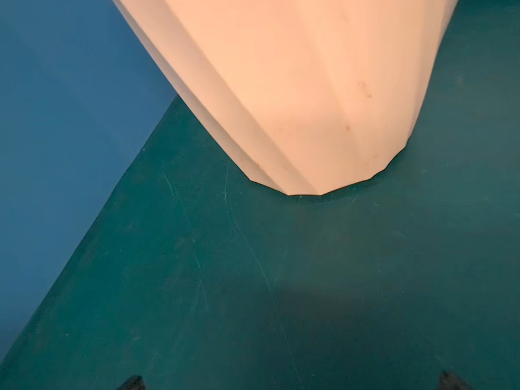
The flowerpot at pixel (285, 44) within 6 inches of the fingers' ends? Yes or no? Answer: yes
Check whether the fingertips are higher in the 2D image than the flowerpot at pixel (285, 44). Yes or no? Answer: no
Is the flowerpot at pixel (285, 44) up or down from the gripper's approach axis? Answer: up
